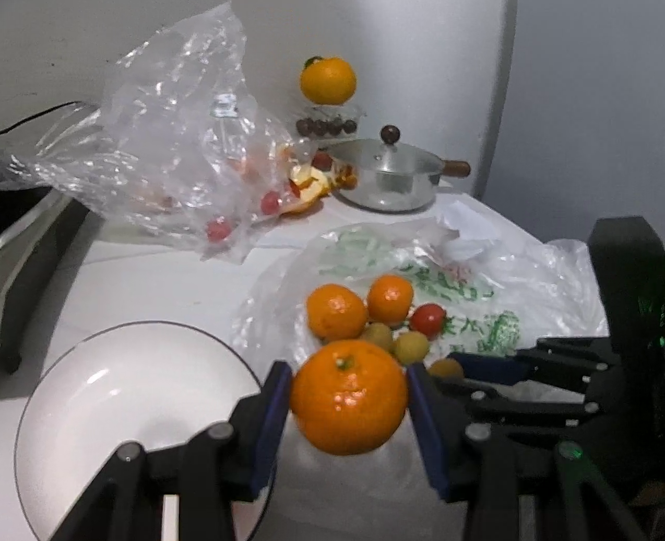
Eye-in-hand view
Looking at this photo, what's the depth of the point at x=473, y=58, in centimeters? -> Approx. 64.7cm.
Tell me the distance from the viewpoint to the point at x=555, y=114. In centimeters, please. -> Approx. 42.8cm.
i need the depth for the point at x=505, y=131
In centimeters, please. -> Approx. 54.5cm.
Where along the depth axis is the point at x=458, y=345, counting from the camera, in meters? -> Approx. 0.232m.
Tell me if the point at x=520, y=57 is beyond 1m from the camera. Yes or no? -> No.
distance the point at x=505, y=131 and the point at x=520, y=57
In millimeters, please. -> Approx. 171mm.
